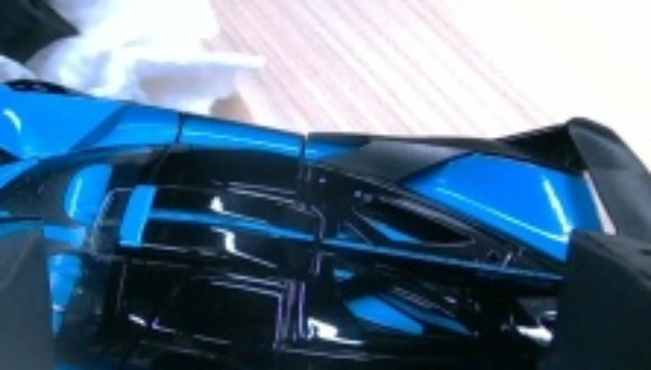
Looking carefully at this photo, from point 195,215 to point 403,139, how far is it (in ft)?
0.148

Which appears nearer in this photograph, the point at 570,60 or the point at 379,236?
the point at 379,236

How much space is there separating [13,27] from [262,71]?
65 millimetres

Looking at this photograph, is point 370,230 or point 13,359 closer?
point 13,359

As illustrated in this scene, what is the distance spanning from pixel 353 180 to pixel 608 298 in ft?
0.151

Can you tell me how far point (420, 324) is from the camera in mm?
99

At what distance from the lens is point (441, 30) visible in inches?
7.35

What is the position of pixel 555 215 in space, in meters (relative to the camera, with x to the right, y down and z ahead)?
(0.039, 0.006, 0.115)

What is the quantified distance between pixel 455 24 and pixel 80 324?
0.138 metres

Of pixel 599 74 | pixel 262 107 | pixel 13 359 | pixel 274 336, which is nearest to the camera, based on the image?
pixel 13 359

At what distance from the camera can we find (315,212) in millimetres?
104

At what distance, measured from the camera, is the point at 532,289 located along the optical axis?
0.104m

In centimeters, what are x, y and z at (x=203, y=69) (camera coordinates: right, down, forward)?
(-2.8, -2.7, 14.6)

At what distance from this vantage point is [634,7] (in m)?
0.202

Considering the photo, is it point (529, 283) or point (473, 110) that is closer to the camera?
point (529, 283)

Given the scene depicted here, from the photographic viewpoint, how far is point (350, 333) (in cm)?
9.6

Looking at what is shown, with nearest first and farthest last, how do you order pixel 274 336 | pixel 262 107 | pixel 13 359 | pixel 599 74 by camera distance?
pixel 13 359, pixel 274 336, pixel 262 107, pixel 599 74

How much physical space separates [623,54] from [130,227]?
0.150m

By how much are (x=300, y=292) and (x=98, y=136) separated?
0.170 feet

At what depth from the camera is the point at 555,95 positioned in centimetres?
17.7

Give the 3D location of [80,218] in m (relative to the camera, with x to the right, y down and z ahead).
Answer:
(-0.042, 0.006, 0.104)

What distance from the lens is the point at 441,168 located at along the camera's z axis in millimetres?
119

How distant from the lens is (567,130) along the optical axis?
122mm
